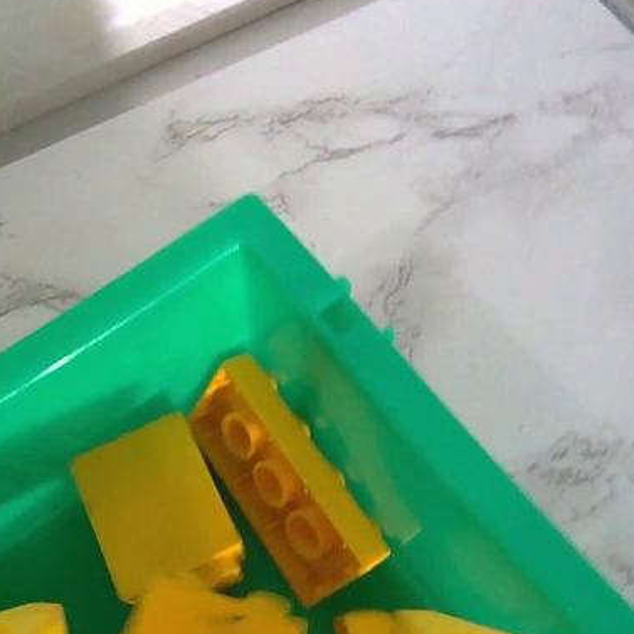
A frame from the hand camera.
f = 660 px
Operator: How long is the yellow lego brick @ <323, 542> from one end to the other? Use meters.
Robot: 0.064 m
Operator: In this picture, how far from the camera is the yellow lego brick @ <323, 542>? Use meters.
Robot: 0.169 m
